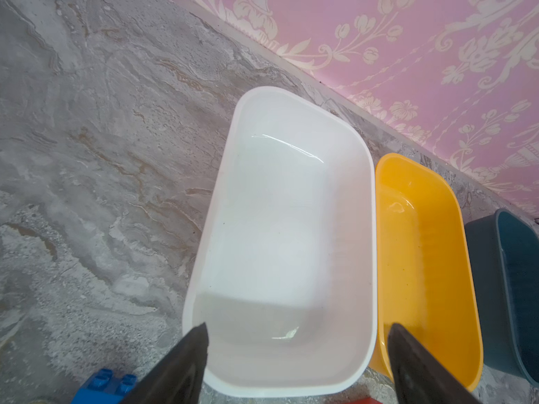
Prompt: How far do I need to slide sideways to line up with the yellow tub @ (426, 299), in m? Positive means right.
Response: +0.186

Prompt: How far in front of the tool tip does the yellow tub @ (426, 299) sit along the tool axis, ignoring sideways offset, in m?
Response: 0.176

Prompt: Move the end effector until it points at the blue lego @ (101, 392) — how far in each direction, sideways and vertical, in m? Count right and down as positive.
Response: [-0.121, +0.075]

Prompt: How far apart are the jaw tips and the glossy white plastic tub @ (283, 287), in m?
Response: 0.156

